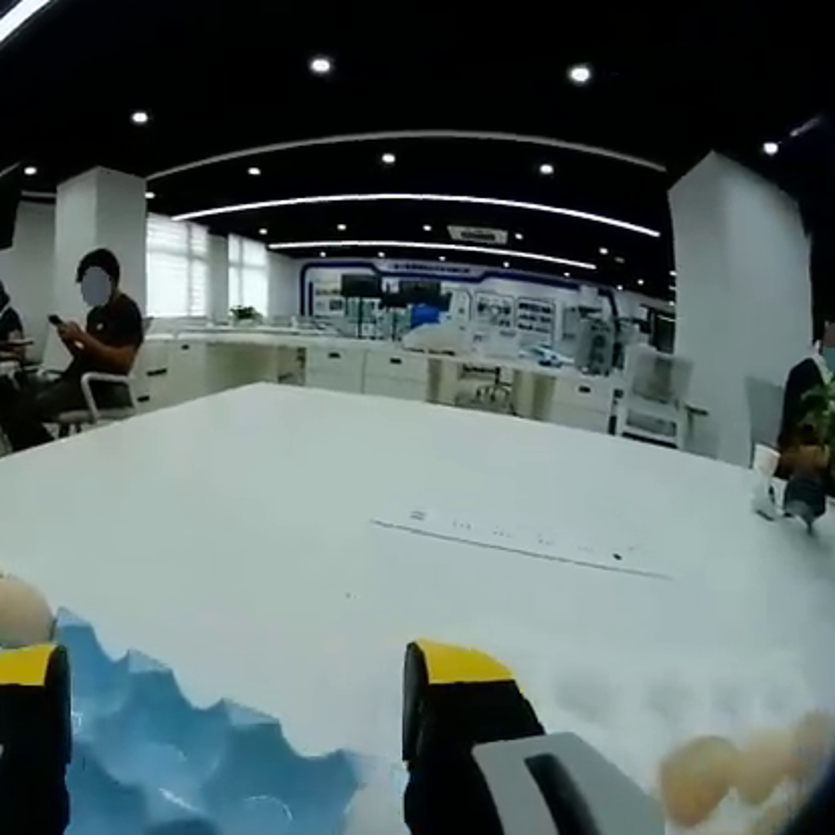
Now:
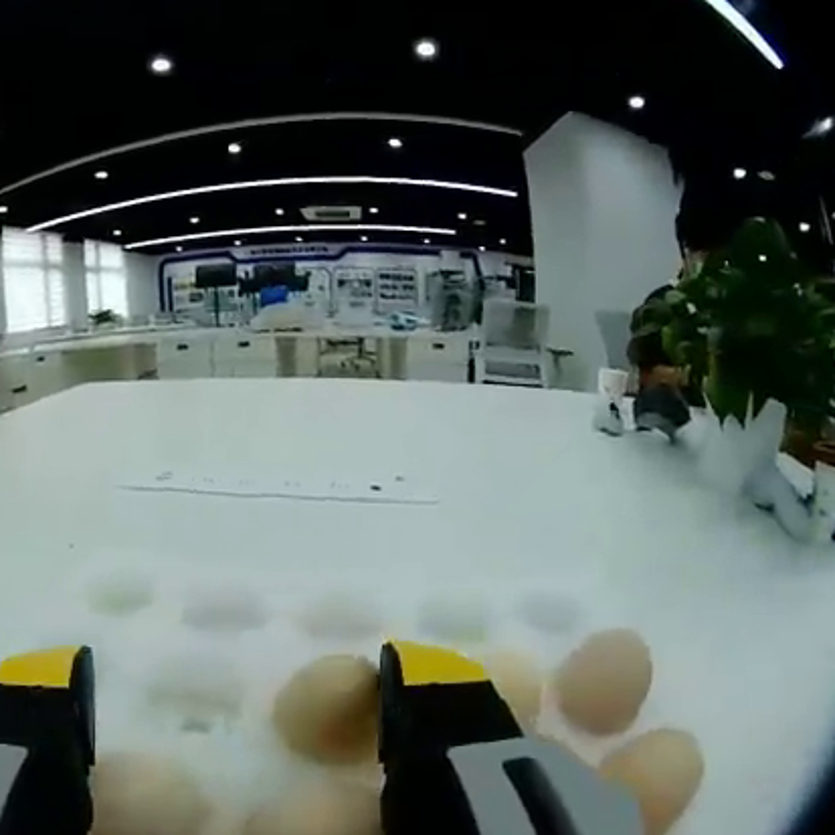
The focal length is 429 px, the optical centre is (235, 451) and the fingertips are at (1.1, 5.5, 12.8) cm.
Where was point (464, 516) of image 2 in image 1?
[685, 595]
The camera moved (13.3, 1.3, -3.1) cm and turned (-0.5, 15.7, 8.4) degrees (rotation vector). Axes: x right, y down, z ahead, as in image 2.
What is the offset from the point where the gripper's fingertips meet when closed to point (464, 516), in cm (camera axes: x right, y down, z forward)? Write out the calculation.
Match in image 1: (685, 595)
Lens distortion: too large to triangulate
Estimated depth ≈ 30.9 cm
Right of the camera ≈ 18.5 cm
Down from the camera ≈ 5.3 cm
Offset = (right, down, depth) - fingertips = (18.5, 5.3, 30.9) - (1.1, 5.5, 12.8) = (17.4, -0.2, 18.1) cm
Would the fingertips close on that exact spot? no
